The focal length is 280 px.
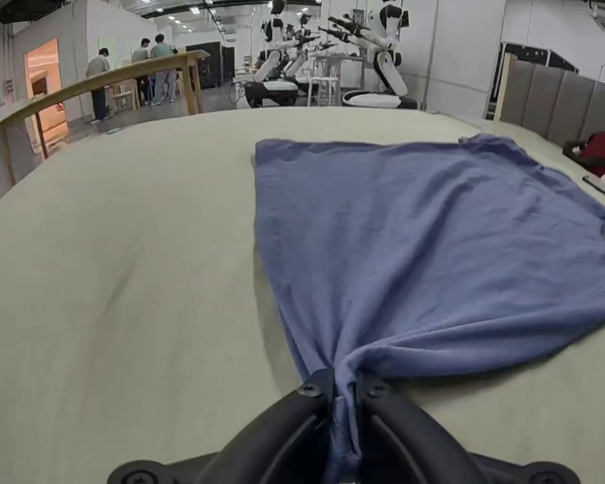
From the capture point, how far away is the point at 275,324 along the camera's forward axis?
17.7 cm

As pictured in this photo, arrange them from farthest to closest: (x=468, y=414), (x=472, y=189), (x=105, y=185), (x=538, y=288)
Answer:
1. (x=105, y=185)
2. (x=472, y=189)
3. (x=538, y=288)
4. (x=468, y=414)

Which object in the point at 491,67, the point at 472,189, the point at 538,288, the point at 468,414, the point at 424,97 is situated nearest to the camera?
the point at 468,414

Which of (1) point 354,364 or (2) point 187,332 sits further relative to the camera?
(2) point 187,332

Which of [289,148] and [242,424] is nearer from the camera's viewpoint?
[242,424]

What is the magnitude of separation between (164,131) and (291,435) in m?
0.850

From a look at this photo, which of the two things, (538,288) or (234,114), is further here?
(234,114)

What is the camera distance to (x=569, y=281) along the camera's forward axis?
0.171 meters

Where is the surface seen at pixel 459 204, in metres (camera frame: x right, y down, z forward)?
(0.185, -0.046, 0.292)

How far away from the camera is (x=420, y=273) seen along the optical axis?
0.612 ft

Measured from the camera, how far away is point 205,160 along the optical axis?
461 millimetres

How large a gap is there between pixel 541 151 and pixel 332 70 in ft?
11.982

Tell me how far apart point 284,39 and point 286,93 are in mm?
745

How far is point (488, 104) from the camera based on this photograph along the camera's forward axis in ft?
7.103

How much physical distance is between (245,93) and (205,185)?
11.662 feet

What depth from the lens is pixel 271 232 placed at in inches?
9.92

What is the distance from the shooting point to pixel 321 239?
24.1 centimetres

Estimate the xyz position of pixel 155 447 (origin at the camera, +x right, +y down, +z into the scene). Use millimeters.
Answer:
(-83, 105, 108)

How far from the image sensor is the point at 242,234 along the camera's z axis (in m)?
0.265

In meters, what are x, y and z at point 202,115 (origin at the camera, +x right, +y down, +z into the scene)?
(-0.365, -0.442, 0.887)

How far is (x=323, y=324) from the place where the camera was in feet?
0.531

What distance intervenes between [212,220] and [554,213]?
0.459m

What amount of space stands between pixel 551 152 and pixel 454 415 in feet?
3.484
